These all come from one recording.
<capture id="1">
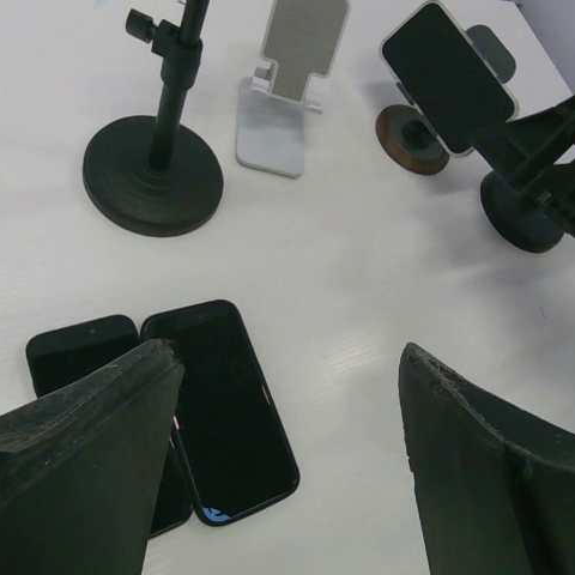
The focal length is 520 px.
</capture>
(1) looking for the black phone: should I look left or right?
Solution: right
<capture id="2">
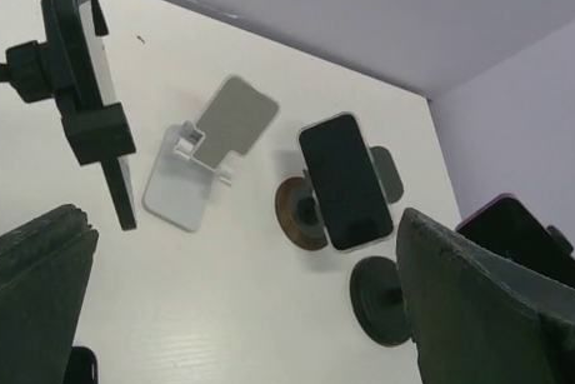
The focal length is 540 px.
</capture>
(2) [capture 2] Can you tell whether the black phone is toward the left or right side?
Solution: right
